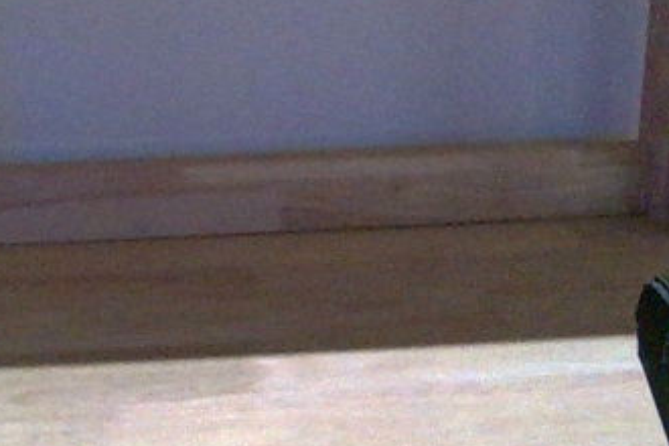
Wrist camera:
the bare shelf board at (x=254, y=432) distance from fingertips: 29.8 cm
